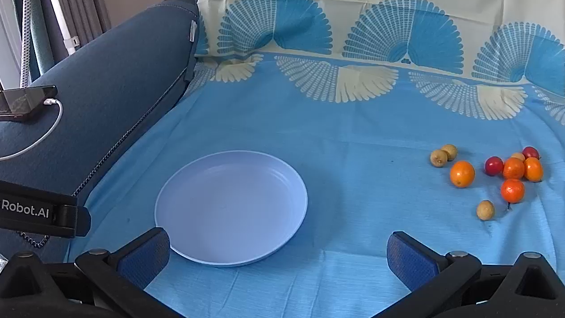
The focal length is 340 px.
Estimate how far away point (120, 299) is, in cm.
6.5
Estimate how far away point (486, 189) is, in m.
0.410
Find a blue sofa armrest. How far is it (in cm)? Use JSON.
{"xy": [127, 76], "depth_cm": 52.0}
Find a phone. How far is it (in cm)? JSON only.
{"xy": [18, 104], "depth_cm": 36.5}
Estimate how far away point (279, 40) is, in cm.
69.8
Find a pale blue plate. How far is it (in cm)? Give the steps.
Location: (232, 208)
Opposite edges: (154, 208), (306, 208)
Size in the image = 306 − 154 = 152 px
Physical size ≈ 19.1 cm
Depth = focal length × physical size / size in the image = 340 × 19.1 / 152 = 42.7 cm
